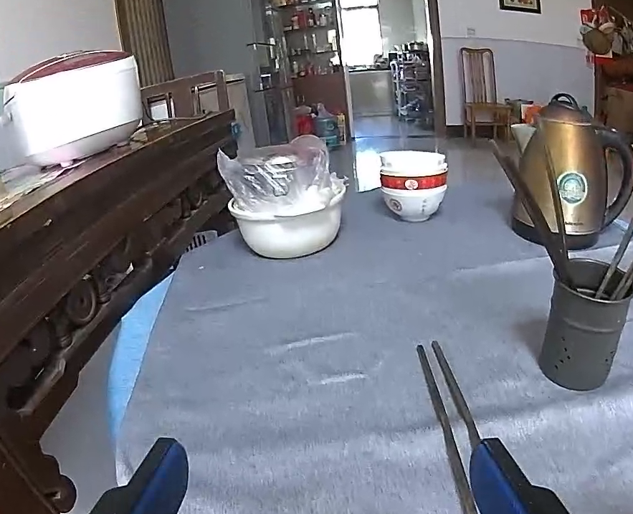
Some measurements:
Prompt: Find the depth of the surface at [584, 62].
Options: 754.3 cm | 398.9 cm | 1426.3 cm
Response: 398.9 cm

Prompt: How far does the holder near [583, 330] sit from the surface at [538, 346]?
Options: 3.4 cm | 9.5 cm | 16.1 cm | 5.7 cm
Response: 9.5 cm

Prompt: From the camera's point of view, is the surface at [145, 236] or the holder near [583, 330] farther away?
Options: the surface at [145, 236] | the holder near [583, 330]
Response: the surface at [145, 236]

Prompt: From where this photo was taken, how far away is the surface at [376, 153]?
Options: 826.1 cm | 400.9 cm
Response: 400.9 cm

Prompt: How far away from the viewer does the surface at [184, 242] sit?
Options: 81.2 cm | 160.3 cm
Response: 81.2 cm

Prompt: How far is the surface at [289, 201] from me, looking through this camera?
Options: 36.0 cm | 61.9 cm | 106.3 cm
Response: 61.9 cm

